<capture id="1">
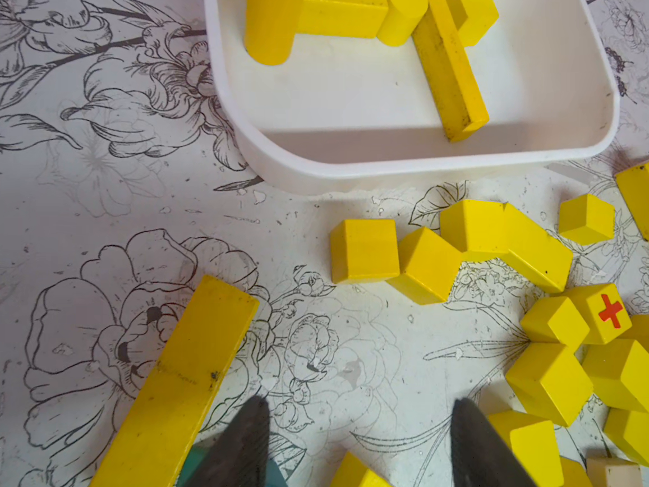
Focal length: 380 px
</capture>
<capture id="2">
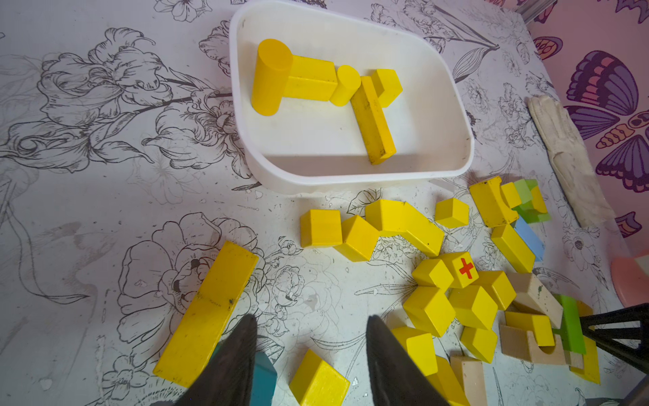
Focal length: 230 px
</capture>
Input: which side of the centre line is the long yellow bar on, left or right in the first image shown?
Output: right
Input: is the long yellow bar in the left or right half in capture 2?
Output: left
